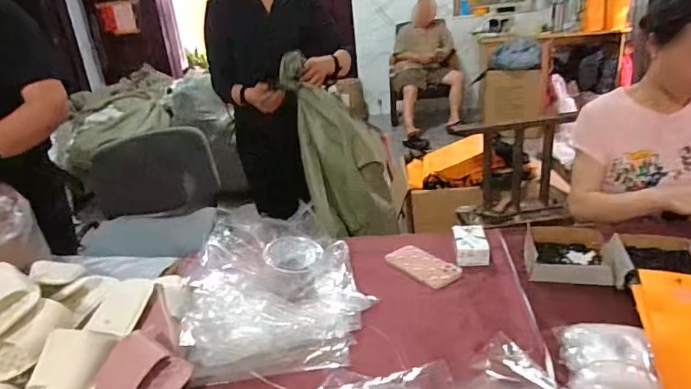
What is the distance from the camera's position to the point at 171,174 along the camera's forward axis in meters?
2.06

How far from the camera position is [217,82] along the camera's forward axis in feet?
5.38

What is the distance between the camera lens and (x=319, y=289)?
922 millimetres

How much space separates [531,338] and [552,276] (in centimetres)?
21.8

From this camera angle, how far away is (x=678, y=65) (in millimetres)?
1148

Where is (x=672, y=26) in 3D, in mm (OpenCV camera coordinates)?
(788, -405, 1144)

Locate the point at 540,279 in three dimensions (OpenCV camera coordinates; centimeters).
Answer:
(39.2, 17.2, 95.3)

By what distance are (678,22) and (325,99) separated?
90.9 cm

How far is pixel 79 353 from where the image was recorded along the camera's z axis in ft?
2.62

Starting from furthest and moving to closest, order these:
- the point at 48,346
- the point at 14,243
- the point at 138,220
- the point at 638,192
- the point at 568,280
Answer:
1. the point at 138,220
2. the point at 638,192
3. the point at 14,243
4. the point at 568,280
5. the point at 48,346

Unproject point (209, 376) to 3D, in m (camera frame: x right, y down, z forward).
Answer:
(-0.218, 0.291, 0.759)

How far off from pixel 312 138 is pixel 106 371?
921 mm

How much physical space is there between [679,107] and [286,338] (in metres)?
1.17

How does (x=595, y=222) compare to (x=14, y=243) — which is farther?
(x=595, y=222)

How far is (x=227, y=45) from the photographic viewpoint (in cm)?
160.9

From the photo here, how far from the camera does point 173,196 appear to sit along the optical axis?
6.808 feet

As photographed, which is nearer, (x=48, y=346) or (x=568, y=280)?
(x=48, y=346)

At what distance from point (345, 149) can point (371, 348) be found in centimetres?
76.7

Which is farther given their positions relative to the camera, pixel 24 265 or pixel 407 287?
pixel 24 265

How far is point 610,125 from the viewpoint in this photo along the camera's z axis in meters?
1.33

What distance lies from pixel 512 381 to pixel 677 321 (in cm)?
30.2

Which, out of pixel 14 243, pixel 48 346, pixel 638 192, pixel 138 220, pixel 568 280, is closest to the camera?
pixel 48 346

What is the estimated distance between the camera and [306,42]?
1.75m
